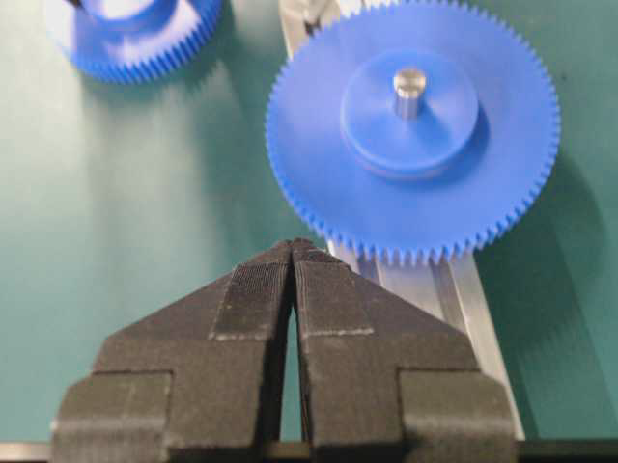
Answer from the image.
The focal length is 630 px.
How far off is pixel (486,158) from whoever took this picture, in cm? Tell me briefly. Measured from the camera, pixel (486,158) is 24.9 centimeters away.
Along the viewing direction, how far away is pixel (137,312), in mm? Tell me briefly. In this image, the depth of pixel (137,312) is roughly 304 millimeters.
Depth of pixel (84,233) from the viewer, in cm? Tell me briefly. From where the picture was taken, pixel (84,233) is about 32.2 centimeters away.
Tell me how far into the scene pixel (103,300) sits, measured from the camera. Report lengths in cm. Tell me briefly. From where the picture was taken, pixel (103,300) is about 30.8 centimeters away.
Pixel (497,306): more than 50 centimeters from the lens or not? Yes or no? No.
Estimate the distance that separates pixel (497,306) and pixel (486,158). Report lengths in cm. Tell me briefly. The distance separating pixel (497,306) and pixel (486,158) is roughly 7.1 centimeters.
